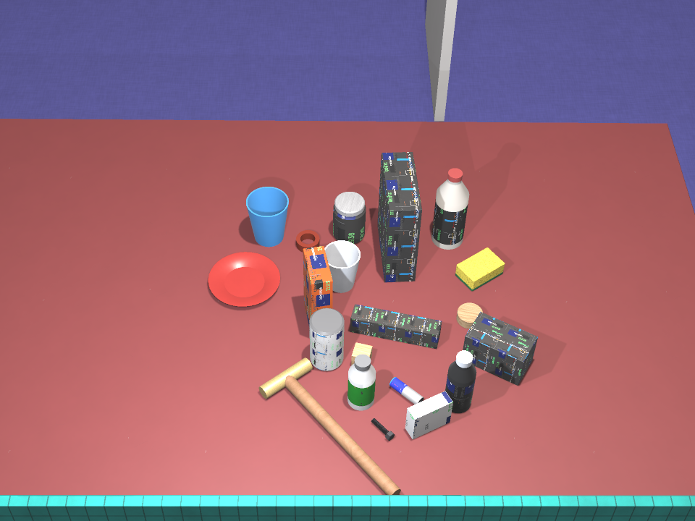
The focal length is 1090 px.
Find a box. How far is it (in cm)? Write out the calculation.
Pixel: (500, 348)
Edges: (467, 333), (530, 362)
Size in pixels = sqrt((530 - 467)**2 + (362 - 333)**2) = 69 px
Physical size ~ 13.5 cm
Distance from the camera = focal length * physical size / size in pixels = 1090 * 13.5 / 69 = 213.3 cm
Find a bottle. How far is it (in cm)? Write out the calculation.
Pixel: (361, 383)
Edges: (348, 381), (375, 383)
Size in pixels = sqrt((375 - 348)**2 + (383 - 381)**2) = 27 px
Physical size ~ 5.0 cm
Distance from the camera = focal length * physical size / size in pixels = 1090 * 5.0 / 27 = 201.9 cm
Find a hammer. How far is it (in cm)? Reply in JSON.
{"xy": [327, 422], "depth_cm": 203.4}
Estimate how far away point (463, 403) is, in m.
2.058
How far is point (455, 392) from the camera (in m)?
2.035
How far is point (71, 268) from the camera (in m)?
2.305
